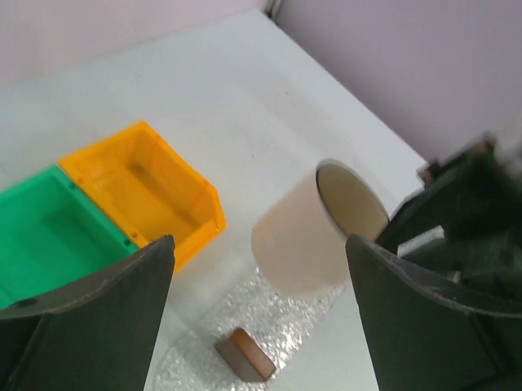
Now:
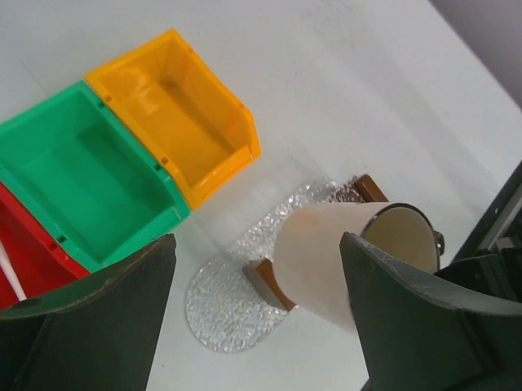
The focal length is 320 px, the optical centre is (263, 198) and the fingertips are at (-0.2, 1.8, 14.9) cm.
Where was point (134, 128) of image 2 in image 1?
[105, 205]
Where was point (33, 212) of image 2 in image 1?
out of view
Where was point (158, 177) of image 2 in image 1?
[127, 252]
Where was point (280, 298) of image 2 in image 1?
[256, 368]
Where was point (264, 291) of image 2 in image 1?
[238, 367]
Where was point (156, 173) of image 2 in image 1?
[125, 247]
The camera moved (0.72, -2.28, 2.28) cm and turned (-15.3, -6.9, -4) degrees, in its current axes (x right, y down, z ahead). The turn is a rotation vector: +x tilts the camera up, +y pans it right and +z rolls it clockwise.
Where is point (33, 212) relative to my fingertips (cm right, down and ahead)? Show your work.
Match in image 1: out of view, so can't triangulate
Estimated depth ~ 29.7 cm
Right of the camera ~ -21.7 cm
Down from the camera ~ 1.3 cm
Offset = (right, down, depth) - fingertips = (-21.7, 1.3, 29.7) - (-0.2, 1.8, 14.9) = (-21.5, -0.5, 14.8) cm
Between the fingers? no
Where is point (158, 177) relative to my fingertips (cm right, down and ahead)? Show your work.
Match in image 1: (127, 252)
Lens distortion: small
Corrected for the turn = (127, 252) rotated by (15.3, 6.9, 4) degrees = (171, 158)
Parallax in y = 158 - 177 = -19 px
Pixels from centre = 158 - 198 = -40 px
Depth = (focal length * move down - pixels from centre * move ahead) / parallax = (320 * (-2.28) - (-40) * 2.28) / (-19) = (-729.6 - (-91.2)) / (-19) = -638.4 / (-19) = 33.6 cm
Right of the camera = (x - centre x) * depth / focal length = (158 - 263) * 33.6 / 320 = -11.0 cm
Down from the camera = (y - centre y) * depth / focal length = (177 - 198) * 33.6 / 320 = -2.2 cm
Offset = (right, down, depth) - fingertips = (-11.0, -2.2, 33.6) - (-0.2, 1.8, 14.9) = (-10.8, -4.0, 18.7) cm
Between the fingers? no
